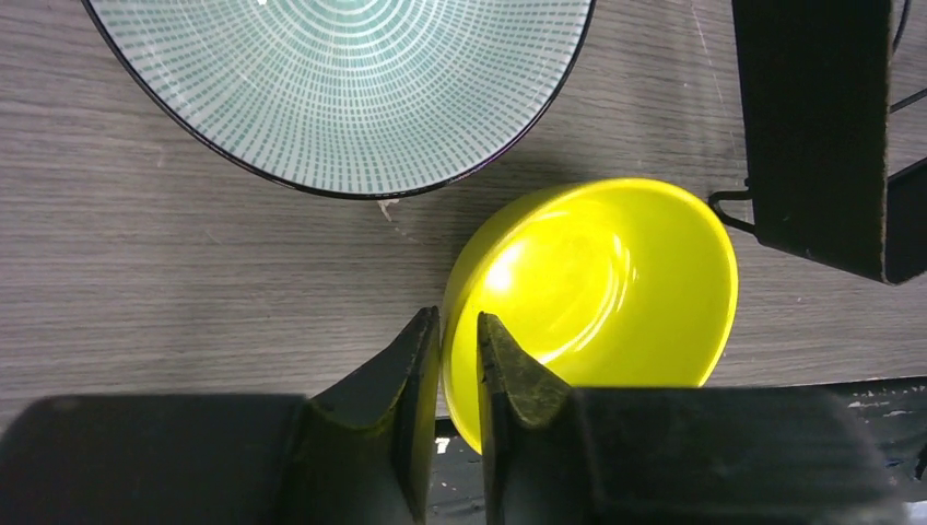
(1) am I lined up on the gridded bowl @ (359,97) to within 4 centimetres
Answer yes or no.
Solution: No
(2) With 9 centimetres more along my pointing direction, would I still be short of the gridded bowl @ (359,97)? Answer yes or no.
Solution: No
